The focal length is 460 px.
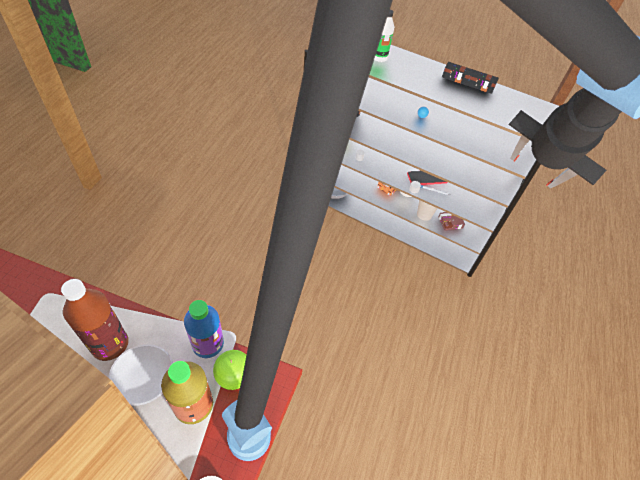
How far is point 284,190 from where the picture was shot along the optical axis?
0.35 metres

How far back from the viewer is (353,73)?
10.69 inches

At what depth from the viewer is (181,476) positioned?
66.8 cm

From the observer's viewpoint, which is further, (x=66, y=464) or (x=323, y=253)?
(x=323, y=253)

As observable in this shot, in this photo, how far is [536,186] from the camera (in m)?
2.31

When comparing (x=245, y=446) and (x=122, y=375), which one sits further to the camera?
(x=122, y=375)

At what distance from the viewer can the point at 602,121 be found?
445 millimetres

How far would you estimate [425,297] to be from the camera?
1.86m

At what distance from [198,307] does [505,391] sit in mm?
1311

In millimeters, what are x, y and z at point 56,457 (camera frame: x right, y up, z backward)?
(-207, -171, -362)

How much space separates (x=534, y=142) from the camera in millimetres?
563

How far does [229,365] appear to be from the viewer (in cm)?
77.8

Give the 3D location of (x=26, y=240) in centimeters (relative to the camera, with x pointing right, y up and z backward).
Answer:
(-119.8, -0.2, -187.9)

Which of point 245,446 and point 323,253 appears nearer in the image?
point 245,446

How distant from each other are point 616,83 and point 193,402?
0.66 m

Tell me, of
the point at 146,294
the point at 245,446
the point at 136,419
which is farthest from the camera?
the point at 146,294

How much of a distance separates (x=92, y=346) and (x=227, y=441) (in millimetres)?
279

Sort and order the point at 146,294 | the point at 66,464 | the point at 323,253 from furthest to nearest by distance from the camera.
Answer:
the point at 323,253 > the point at 146,294 > the point at 66,464

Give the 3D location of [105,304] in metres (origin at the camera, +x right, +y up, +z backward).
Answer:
(-0.346, -0.104, -0.743)

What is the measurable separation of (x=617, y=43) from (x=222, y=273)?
5.455 feet

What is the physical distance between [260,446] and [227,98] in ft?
7.12

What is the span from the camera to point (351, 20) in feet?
0.81

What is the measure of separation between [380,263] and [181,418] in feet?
4.27
